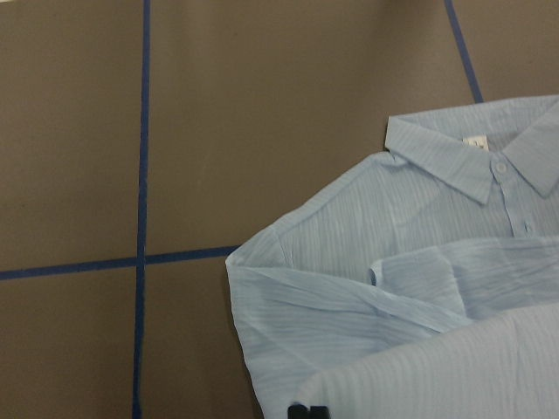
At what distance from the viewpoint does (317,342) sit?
0.39 meters

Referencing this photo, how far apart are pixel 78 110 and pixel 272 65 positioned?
24.9 centimetres

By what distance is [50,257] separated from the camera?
44.7 cm

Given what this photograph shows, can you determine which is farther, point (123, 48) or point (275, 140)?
point (123, 48)

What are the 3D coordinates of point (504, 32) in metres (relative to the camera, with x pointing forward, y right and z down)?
(0.499, 0.277, -0.221)

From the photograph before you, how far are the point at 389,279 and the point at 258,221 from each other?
0.488 feet

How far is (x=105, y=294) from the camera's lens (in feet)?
1.41

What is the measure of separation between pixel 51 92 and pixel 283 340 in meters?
0.42

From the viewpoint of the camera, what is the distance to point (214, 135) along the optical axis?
0.48 meters

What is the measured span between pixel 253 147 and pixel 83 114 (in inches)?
8.68

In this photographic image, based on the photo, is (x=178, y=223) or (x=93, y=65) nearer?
(x=178, y=223)

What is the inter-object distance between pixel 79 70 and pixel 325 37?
1.049 feet

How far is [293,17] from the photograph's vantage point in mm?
529

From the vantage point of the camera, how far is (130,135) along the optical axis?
0.49m

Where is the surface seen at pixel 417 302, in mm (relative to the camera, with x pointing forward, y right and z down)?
(395, 134, 88)

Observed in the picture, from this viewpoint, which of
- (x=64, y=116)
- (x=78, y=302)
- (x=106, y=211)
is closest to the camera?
(x=78, y=302)

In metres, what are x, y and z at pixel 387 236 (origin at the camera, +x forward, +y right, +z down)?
(0.422, 0.111, 0.025)

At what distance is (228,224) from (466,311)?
0.841 ft

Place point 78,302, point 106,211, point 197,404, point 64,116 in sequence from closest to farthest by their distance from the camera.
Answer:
point 197,404 < point 78,302 < point 106,211 < point 64,116

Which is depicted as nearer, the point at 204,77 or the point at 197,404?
the point at 197,404

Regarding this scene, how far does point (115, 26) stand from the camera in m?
0.55

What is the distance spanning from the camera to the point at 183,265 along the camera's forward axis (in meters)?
0.43

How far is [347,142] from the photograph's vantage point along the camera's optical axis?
1.531 ft
